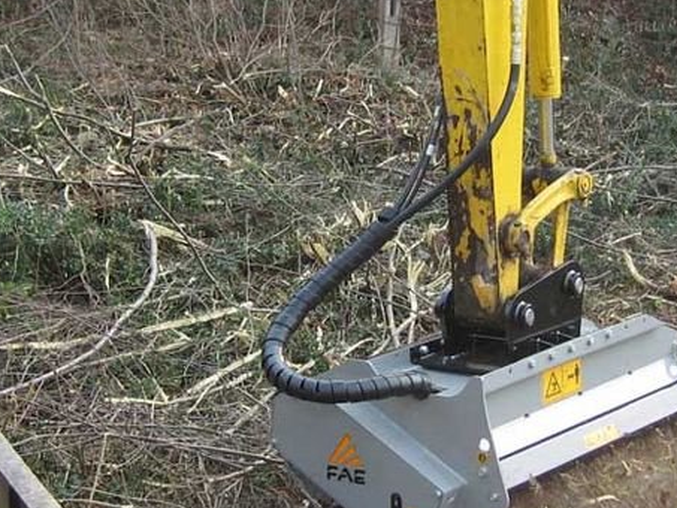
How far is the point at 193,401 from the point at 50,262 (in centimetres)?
121

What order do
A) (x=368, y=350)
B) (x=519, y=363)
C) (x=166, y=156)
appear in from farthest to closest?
(x=166, y=156) → (x=368, y=350) → (x=519, y=363)

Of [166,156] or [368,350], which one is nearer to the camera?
[368,350]

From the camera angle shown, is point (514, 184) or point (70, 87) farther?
point (70, 87)

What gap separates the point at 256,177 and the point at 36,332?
1.98m

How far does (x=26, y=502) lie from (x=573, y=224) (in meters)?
4.83

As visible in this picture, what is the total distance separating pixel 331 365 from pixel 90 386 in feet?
3.18

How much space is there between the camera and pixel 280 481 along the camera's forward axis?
520cm

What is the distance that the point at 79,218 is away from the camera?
270 inches

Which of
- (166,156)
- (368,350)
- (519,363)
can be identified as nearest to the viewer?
(519,363)

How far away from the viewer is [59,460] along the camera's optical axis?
5.23 meters

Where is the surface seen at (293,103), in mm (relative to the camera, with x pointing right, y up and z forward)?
(-266, 889, 9032)

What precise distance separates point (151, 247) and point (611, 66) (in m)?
5.40

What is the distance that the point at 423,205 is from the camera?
4.61 m

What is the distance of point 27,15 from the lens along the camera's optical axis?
35.0 ft

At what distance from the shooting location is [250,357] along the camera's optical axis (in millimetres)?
6003

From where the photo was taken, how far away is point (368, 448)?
15.4ft

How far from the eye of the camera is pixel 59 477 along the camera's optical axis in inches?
204

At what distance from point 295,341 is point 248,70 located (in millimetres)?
3434

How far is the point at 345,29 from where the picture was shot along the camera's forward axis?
1106cm

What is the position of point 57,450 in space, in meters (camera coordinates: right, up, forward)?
(-0.97, -0.68, 5.27)

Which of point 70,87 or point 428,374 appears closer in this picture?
point 428,374

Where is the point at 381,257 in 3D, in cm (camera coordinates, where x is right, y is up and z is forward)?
(19, -2, 672)
